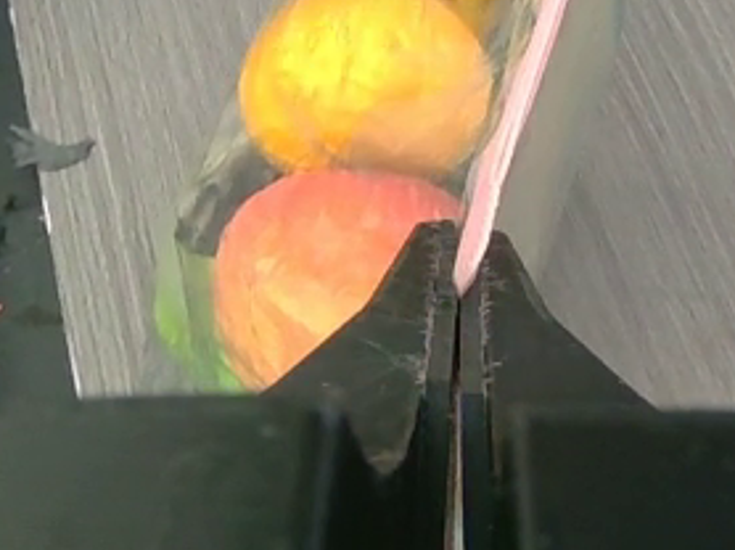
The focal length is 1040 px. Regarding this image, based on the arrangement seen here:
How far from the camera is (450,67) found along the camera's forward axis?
9.80 inches

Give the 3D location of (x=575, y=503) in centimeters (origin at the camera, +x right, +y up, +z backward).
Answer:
(0.7, -0.8, -3.5)

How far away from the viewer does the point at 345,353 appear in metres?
0.099

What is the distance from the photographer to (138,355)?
1.466 ft

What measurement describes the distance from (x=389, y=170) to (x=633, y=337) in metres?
0.235

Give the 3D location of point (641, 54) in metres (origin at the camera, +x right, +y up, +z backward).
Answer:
(0.134, 0.108, -0.489)

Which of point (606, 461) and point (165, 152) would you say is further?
point (165, 152)

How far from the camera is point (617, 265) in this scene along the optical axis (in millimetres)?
458

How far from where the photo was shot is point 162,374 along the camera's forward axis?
0.442 meters

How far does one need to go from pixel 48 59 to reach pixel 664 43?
294mm

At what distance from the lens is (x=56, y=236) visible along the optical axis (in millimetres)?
462

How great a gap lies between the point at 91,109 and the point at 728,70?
0.303 metres

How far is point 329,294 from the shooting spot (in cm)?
22.2

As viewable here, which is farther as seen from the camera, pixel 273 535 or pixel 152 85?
pixel 152 85

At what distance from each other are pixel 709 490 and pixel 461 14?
231 mm

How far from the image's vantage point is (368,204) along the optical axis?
23.1cm

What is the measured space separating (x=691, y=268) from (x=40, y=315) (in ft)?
0.928

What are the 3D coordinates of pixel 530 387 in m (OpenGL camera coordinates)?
(0.014, -0.009, -0.090)

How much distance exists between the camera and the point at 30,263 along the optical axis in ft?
1.529

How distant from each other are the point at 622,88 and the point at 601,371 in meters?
0.415
